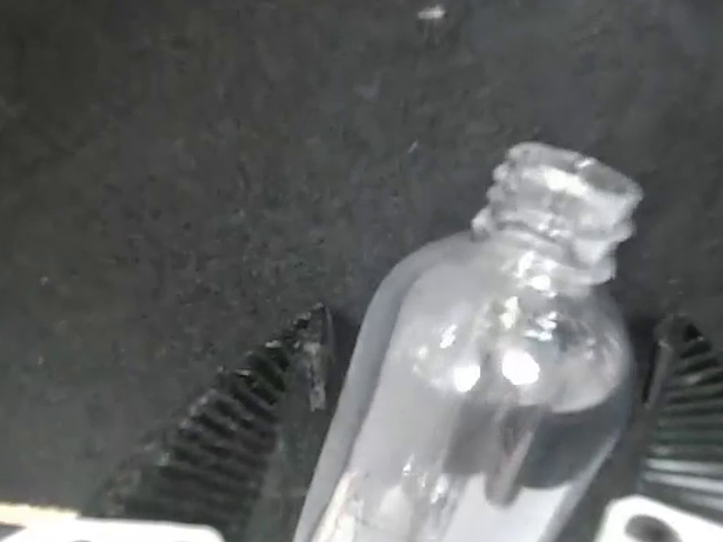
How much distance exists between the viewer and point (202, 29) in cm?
9.9

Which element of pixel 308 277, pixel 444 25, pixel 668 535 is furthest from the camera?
pixel 308 277

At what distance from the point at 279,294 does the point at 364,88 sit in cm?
4.2

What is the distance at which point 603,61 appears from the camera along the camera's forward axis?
98 mm

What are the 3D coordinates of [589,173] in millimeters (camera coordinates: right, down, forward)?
(38, -16, 103)

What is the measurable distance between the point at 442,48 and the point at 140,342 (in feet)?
0.263

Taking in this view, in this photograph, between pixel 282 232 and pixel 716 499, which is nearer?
pixel 716 499

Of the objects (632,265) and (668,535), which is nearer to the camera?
(668,535)

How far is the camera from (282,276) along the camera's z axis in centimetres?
11.8

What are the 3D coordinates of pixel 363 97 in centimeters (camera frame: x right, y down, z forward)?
(0.0, -2.9, 10.3)

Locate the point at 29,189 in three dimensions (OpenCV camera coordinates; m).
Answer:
(-0.058, -0.014, 0.113)

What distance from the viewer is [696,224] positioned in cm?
11.0

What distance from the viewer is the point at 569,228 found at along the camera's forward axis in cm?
10.1

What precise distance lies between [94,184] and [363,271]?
50 millimetres

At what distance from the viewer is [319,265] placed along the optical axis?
0.383ft

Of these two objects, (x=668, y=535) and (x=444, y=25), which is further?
(x=444, y=25)

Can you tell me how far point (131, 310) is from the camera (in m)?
0.123

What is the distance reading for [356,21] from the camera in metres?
0.098

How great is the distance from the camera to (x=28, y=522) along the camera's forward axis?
14.9 centimetres

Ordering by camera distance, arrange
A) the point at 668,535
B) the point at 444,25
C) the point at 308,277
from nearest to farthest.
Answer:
the point at 668,535 → the point at 444,25 → the point at 308,277

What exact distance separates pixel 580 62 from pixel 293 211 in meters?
0.054

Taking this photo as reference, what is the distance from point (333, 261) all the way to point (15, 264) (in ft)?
0.196
